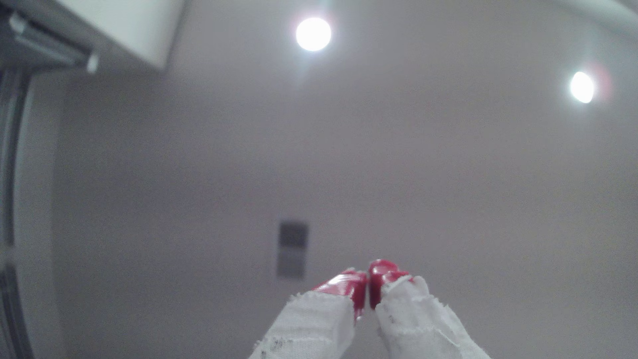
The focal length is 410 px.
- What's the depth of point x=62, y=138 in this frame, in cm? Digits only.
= 97.4
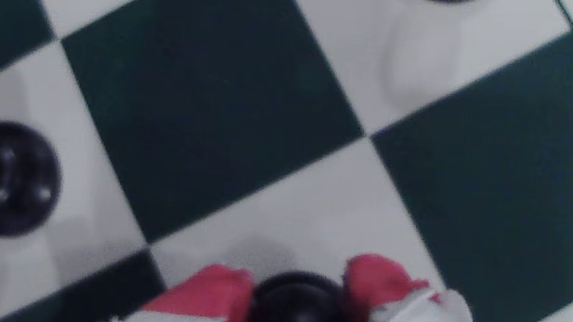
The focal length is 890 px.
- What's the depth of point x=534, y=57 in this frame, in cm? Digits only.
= 13.1
